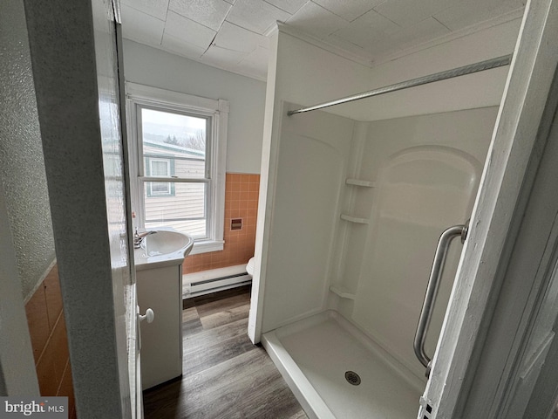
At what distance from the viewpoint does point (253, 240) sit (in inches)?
97.6

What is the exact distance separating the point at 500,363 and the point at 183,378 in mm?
1634

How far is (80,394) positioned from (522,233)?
67 centimetres

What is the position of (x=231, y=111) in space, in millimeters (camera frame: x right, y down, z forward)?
(-455, -938, 2021)

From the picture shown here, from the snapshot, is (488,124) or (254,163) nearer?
(488,124)

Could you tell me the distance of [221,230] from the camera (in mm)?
2240

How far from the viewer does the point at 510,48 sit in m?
1.04

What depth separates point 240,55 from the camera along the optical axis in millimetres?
1650

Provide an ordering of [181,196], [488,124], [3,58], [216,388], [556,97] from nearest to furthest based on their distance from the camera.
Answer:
[3,58]
[556,97]
[488,124]
[216,388]
[181,196]

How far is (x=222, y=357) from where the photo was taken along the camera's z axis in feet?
5.02

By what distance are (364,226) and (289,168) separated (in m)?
0.78

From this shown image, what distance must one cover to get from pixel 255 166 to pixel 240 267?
114cm

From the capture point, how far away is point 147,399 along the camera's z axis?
1.24m

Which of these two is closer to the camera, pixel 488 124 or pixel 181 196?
pixel 488 124

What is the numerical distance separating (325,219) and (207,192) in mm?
1229

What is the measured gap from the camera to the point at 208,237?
7.39ft

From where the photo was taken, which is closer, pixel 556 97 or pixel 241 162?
pixel 556 97

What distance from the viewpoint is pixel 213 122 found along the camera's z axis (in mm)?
1986

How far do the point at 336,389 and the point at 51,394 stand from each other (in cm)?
148

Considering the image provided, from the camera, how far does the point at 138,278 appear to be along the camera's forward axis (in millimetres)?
1100

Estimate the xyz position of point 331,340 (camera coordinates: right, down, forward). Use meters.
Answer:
(0.43, 1.07, 1.73)

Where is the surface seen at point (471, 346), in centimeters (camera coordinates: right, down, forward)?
(37, 27, 41)

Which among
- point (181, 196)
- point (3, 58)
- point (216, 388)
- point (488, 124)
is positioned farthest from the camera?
point (181, 196)
